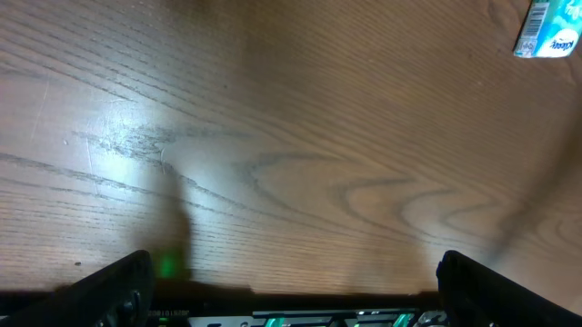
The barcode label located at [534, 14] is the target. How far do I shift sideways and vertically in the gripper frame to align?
24.4 centimeters right, 7.9 centimeters up.
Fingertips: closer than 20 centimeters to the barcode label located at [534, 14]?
No.
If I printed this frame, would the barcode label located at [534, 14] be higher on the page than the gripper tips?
Yes.
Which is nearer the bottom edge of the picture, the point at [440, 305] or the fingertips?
The point at [440, 305].
